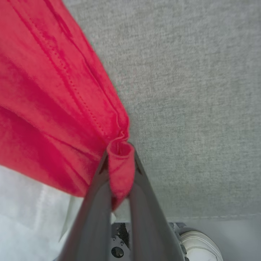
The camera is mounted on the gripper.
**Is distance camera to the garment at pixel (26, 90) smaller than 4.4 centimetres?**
Nope

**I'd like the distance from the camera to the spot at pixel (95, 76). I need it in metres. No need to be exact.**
0.10 metres

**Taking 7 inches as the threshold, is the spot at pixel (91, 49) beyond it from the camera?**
Nope

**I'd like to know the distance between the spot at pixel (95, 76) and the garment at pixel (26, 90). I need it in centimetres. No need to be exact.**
4 centimetres

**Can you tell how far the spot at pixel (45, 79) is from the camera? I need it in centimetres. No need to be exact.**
10 centimetres

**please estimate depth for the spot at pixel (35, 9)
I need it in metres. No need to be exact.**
0.09 metres

